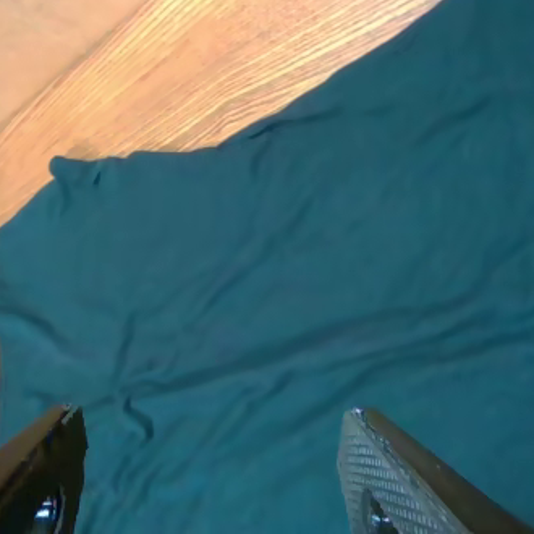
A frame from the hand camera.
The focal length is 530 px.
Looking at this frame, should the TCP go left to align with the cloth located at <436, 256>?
nope
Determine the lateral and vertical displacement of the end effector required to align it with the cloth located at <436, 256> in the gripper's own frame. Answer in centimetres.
12.6 to the right, 5.9 down
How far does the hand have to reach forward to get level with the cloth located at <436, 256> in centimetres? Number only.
19.4
